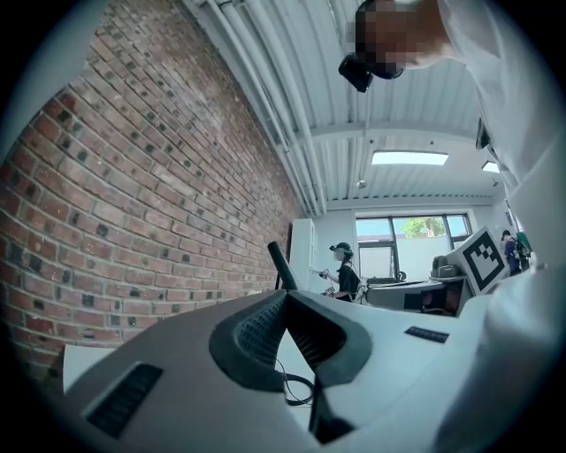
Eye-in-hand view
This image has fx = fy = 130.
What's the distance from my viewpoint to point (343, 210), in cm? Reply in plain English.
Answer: 298 centimetres from the camera.
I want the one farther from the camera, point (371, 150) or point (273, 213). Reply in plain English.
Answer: Point (371, 150) sits farther back.
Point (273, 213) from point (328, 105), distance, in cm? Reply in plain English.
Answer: Just about 144 centimetres.
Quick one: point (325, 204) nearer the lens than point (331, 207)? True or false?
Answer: true
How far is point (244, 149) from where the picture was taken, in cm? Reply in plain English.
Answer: Roughly 95 centimetres.
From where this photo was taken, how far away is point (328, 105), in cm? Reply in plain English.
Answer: Roughly 121 centimetres.
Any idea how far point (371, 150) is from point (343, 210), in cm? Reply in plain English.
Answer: Around 153 centimetres, point to point.
